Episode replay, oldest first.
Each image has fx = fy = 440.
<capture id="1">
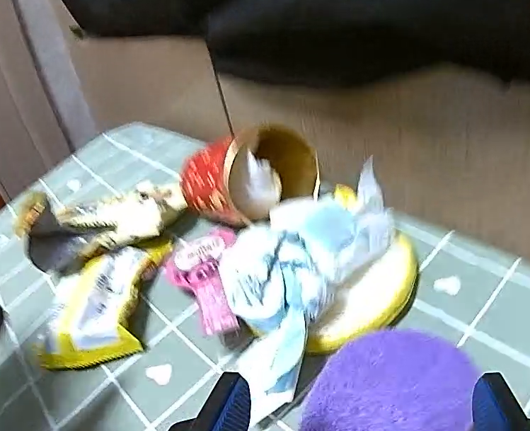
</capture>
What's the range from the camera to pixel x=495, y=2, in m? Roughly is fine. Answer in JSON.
{"answer_m": 0.14}
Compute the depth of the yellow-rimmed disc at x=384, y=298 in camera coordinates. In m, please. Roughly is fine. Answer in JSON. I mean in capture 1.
{"answer_m": 0.21}
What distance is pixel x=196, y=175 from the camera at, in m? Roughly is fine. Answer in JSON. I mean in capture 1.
{"answer_m": 0.29}
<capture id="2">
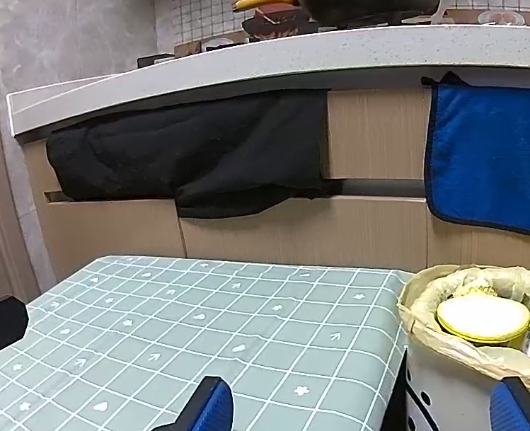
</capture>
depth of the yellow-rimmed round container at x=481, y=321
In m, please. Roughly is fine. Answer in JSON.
{"answer_m": 0.41}
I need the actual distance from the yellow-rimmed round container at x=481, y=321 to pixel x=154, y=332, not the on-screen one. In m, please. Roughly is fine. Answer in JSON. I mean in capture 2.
{"answer_m": 0.40}
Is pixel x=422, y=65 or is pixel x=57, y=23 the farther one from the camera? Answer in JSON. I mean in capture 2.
{"answer": "pixel x=57, y=23"}
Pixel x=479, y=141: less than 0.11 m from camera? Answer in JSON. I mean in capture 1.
{"answer": false}
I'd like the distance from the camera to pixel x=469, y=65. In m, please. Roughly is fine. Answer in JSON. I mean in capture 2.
{"answer_m": 0.48}
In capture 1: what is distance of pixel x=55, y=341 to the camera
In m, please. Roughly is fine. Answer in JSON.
{"answer_m": 0.24}
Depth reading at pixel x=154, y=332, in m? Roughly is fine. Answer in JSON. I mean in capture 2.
{"answer_m": 0.54}
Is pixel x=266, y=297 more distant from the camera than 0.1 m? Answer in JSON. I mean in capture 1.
{"answer": true}
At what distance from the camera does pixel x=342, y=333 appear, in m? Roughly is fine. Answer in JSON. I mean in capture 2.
{"answer_m": 0.48}
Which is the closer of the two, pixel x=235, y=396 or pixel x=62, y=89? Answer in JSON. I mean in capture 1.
{"answer": "pixel x=235, y=396"}
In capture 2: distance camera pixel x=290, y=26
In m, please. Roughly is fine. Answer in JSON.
{"answer_m": 1.17}
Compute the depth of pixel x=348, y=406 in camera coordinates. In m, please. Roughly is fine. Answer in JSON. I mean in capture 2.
{"answer_m": 0.36}
